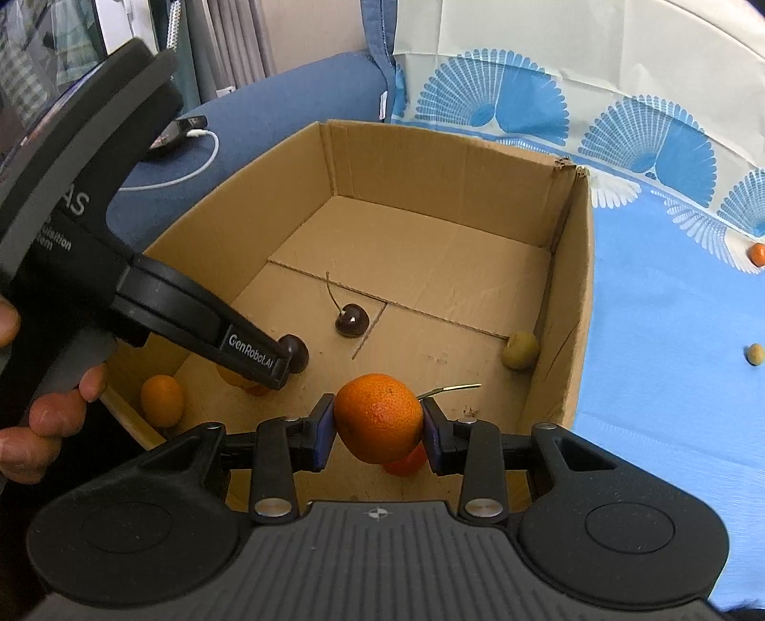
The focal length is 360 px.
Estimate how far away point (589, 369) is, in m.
0.278
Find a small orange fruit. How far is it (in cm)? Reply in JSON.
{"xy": [163, 399], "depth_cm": 22.3}
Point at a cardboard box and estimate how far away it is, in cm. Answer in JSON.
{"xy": [431, 230], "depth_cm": 36.5}
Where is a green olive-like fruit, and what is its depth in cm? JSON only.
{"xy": [520, 350], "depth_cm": 24.2}
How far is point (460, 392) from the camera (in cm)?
24.8
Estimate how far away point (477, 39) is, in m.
0.444
